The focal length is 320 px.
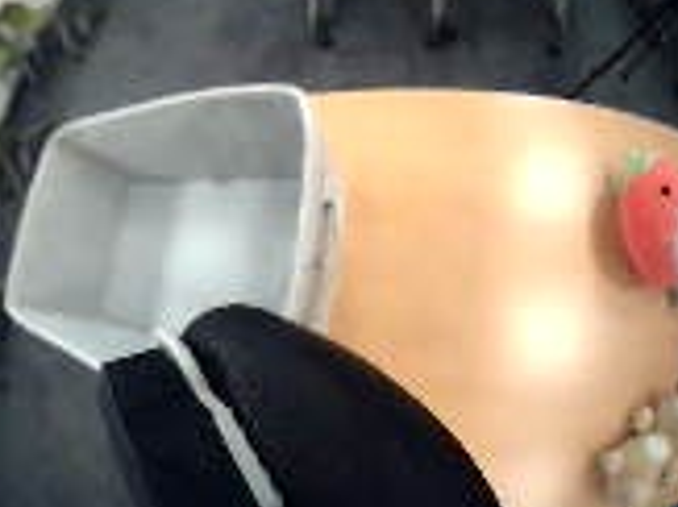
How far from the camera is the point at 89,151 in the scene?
285 millimetres

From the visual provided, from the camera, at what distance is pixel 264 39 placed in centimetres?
133.2

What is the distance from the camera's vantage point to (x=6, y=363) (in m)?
1.091

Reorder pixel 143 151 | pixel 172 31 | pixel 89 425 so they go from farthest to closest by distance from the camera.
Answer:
pixel 172 31
pixel 89 425
pixel 143 151

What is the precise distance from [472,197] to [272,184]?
0.219 m

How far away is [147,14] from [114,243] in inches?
83.78

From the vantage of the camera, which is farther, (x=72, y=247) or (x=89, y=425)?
(x=89, y=425)

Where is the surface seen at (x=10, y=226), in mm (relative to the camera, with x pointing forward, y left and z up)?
(1240, 1926, 124)

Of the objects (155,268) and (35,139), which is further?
(35,139)

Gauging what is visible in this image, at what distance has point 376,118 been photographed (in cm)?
39.2

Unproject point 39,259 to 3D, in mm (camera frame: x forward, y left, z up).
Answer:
(254, 326, -16)

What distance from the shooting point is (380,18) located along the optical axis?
4.236ft

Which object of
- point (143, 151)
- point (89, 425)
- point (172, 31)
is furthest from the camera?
point (172, 31)

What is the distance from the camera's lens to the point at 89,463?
3.274 feet

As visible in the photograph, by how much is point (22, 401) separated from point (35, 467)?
1.266 ft

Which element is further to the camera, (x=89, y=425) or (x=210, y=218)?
(x=89, y=425)

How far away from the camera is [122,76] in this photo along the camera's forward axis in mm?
1404

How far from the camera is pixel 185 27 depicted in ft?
4.681

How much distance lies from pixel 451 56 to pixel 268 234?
4.297 feet

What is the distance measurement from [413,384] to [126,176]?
1.377 feet

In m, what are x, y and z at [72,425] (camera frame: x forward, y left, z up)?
(1.029, 1.096, -0.864)

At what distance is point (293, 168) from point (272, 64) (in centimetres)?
126.5

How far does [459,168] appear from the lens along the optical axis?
37.4 centimetres
